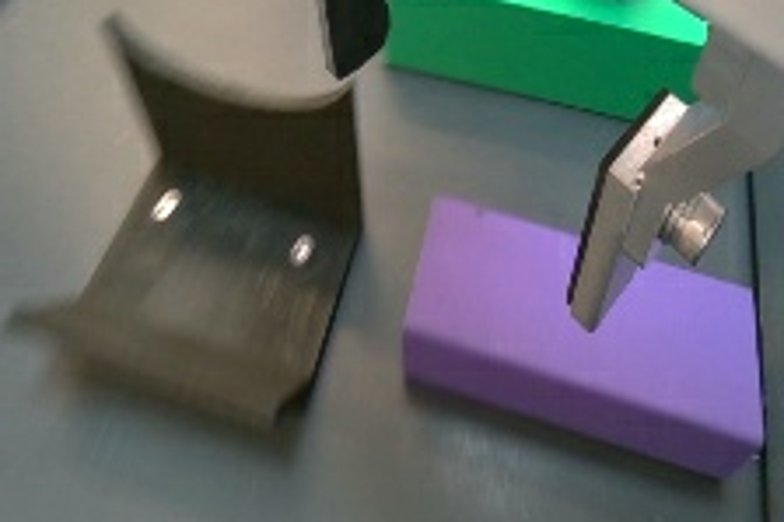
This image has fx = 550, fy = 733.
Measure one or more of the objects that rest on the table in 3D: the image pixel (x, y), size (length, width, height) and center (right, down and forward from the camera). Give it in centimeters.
1. purple block: [673, 369], [14.8, 6.0, 3.5], [8.4, 2.7, 24.6] cm
2. black metal bracket: [218, 292], [11.9, 10.4, 6.2], [-8.7, -0.4, 25.7] cm

